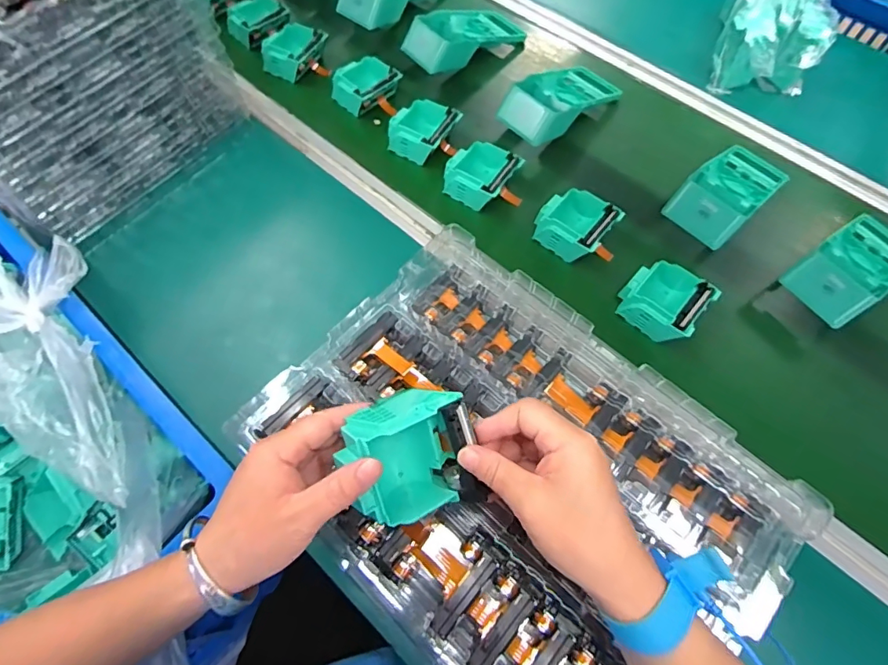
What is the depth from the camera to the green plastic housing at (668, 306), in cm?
52.6
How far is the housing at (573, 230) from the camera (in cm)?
56.7
